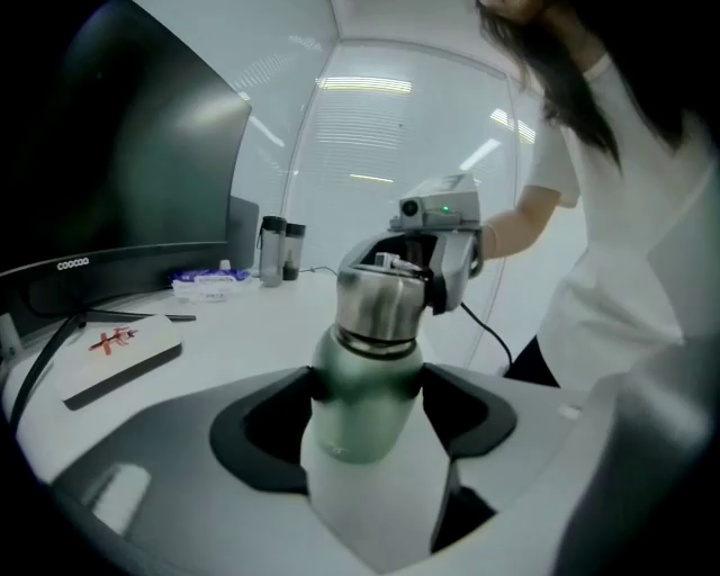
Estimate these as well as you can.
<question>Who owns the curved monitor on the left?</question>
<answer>I can't tell from the photo who owns the monitor.</answer>
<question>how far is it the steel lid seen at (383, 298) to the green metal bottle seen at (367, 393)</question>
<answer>5.4 centimeters</answer>
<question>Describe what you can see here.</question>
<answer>A green bottle with a silvery metal lid is between the black-padded jaws of a gripper, while another gripping device is at its lid, above a white table with a monitor, a pack with purple markings and two dark-topped bottles, and a person in a white top stands on the right.</answer>
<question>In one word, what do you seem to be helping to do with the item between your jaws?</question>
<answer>Opening</answer>
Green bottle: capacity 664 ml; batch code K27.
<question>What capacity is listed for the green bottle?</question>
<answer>The green bottle's listed capacity is 664 ml.</answer>
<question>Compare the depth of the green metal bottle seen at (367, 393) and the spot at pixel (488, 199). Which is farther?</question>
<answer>the spot at pixel (488, 199)</answer>
